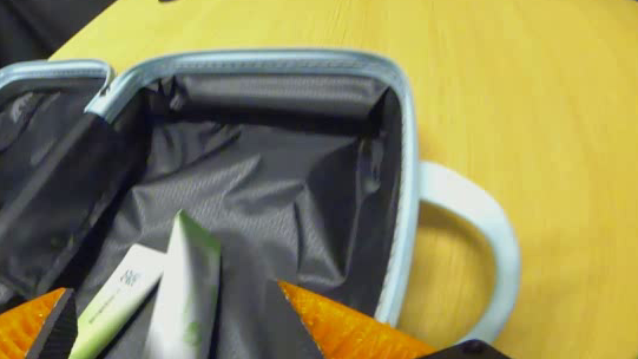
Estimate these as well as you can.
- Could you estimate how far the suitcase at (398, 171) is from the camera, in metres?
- Approx. 0.233 m.
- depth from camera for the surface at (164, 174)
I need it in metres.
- Approx. 0.299 m.
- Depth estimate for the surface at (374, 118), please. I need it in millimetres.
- Approx. 298 mm.
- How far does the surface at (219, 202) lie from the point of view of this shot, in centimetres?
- Approx. 27.9 cm.
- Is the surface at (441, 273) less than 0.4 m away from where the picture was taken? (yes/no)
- Yes.
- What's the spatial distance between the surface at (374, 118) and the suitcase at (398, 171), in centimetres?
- Approx. 8.0 cm.
